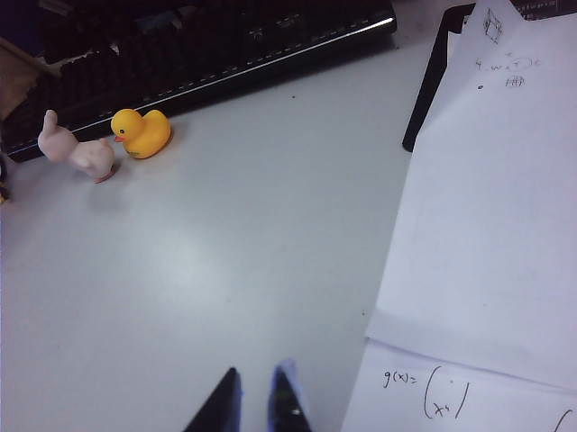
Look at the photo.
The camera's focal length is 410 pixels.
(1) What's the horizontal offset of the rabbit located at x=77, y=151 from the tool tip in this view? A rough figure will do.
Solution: Left 18 centimeters.
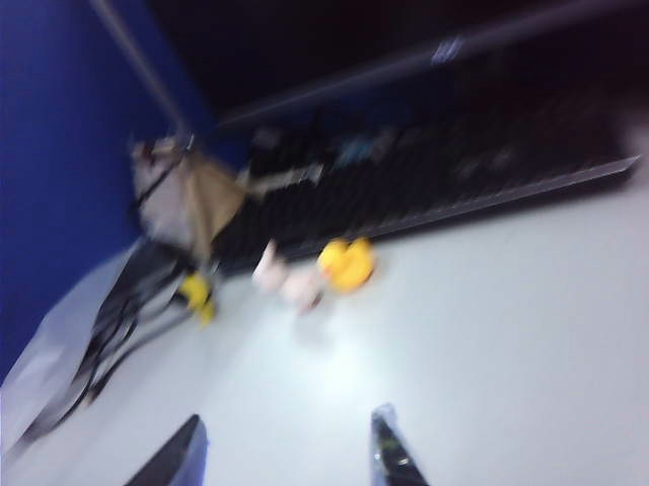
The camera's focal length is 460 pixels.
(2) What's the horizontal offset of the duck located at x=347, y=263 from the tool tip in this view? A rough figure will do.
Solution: Right 2 centimeters.
